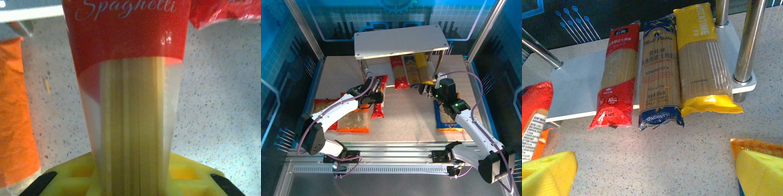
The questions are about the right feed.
> Tell me whether the jaws would still fall short of the yellow pack at (701, 61) once pushed 53 centimeters along their axis. (yes/no)
No.
> Gripper-to-metal shelf leg at (748, 41) alignment offset, please.
Jog 11.9 centimeters right and 5.0 centimeters up.
> For the red pack at (618, 77), what's the left/right correction for the gripper?
Maybe 7.3 centimeters left.
> In image terms, is the yellow pack at (701, 61) left of the end effector? (yes/no)
No.
> wrist view, how much up or down to line the jaws with the yellow pack at (701, 61)?
Moving 0.8 centimeters up aligns it.
> How far off are the gripper fingertips from the dark blue pack at (659, 74)?
Approximately 21.8 centimeters.
> What's the along-axis gap between the gripper tips and the metal shelf leg at (748, 41)?
Something like 14.5 centimeters.
> find the forward offset of the red pack at (618, 77) from the fingertips along the gripper's pointing direction
24.1 centimeters more.
